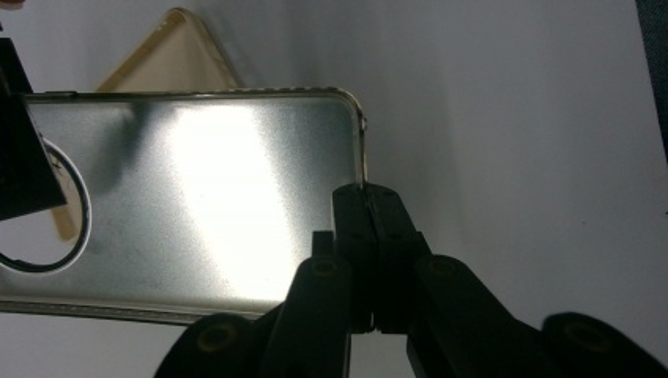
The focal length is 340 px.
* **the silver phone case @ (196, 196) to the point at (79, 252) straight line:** 0.055m.
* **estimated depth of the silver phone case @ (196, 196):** 0.107m.
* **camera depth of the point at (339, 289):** 0.062m.
